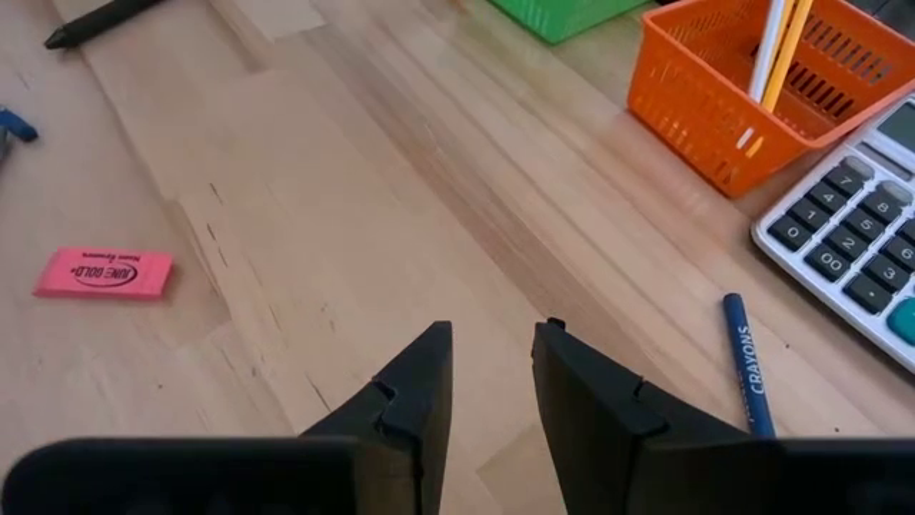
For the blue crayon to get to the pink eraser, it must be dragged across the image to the left.
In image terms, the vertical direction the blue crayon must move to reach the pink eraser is up.
